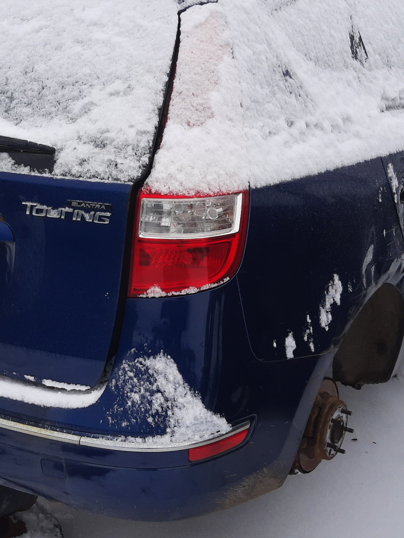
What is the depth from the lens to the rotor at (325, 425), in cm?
207.7
